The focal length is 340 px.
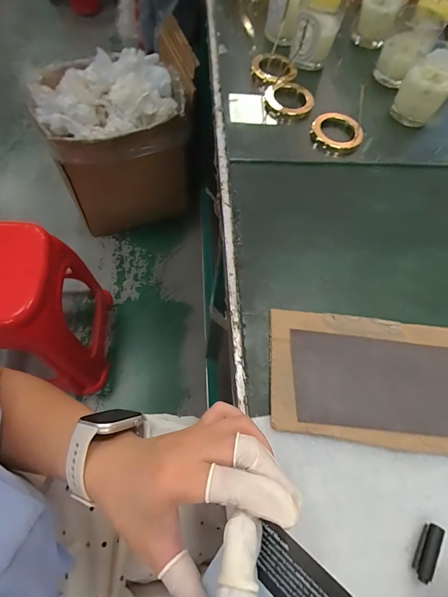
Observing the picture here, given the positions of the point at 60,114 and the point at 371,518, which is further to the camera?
the point at 60,114

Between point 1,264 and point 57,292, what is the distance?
5.03 inches

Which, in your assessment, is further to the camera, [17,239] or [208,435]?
[17,239]

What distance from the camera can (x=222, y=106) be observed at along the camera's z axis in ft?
1.732

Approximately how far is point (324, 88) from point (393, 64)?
11.4cm

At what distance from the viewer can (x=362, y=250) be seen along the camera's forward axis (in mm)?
446

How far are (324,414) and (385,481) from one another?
0.260 feet

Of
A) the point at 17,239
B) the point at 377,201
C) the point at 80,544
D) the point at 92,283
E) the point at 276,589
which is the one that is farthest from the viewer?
the point at 92,283

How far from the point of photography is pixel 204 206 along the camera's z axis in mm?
1210

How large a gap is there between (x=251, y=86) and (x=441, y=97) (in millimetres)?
297

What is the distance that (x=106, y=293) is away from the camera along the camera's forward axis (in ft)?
3.834

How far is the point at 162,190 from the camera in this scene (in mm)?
1133

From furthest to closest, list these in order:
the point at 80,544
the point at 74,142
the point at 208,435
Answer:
1. the point at 74,142
2. the point at 80,544
3. the point at 208,435

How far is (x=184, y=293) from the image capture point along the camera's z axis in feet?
3.961

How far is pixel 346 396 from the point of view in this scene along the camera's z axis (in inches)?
13.33

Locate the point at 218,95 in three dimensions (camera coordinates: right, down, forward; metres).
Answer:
(-0.009, -0.329, 0.546)

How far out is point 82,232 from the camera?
4.009 feet

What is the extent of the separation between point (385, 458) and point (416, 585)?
0.096 meters

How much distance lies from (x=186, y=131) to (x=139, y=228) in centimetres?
39.4

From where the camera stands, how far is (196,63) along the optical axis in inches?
44.40

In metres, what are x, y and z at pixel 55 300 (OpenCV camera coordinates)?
(-0.383, 0.005, 0.764)

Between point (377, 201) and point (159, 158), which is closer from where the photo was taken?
point (377, 201)

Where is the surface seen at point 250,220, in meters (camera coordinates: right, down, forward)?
(0.034, -0.101, 0.435)
